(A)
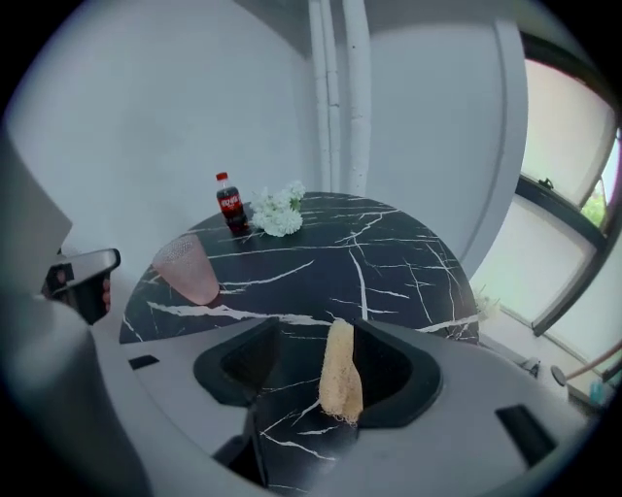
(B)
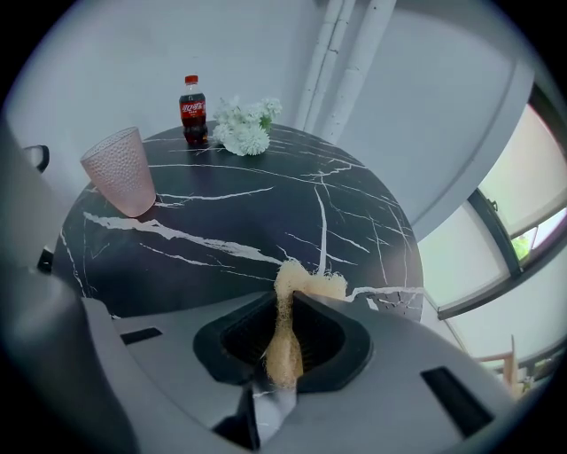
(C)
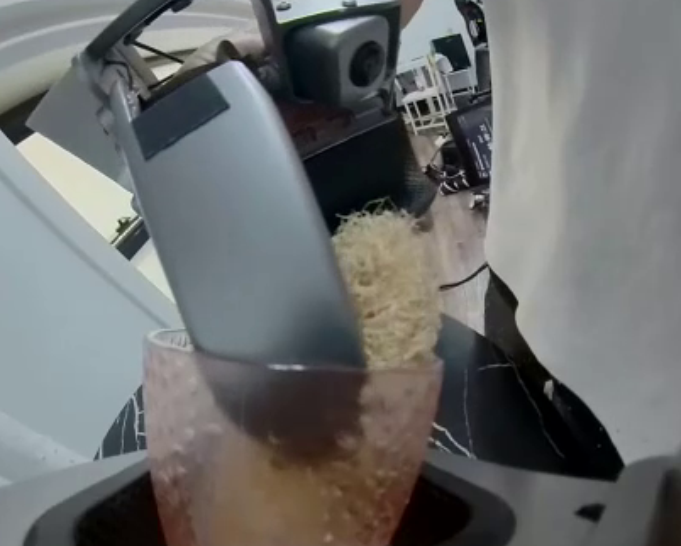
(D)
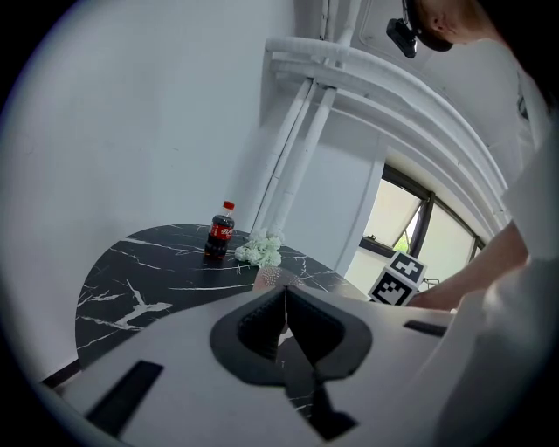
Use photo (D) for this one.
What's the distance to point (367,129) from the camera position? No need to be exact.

90 centimetres.

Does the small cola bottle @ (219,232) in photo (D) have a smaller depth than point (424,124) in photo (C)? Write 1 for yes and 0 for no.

1

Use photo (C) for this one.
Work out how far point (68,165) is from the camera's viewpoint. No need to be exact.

83 centimetres.

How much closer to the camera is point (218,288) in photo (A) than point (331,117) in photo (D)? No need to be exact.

70 centimetres.

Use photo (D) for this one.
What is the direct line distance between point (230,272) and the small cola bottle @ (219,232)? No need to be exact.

11 centimetres.

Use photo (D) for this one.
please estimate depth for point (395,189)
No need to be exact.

126 centimetres.

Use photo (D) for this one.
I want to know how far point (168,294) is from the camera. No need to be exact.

16 centimetres.

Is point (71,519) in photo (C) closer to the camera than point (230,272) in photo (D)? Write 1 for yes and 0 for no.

1

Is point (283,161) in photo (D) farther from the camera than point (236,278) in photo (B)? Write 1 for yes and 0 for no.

1

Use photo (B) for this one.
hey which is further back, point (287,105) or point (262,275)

Point (287,105).

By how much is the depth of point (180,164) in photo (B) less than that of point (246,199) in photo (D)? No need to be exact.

76 centimetres.

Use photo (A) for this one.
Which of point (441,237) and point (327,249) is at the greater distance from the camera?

Point (441,237).

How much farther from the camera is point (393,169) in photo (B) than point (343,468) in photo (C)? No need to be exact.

46 centimetres.

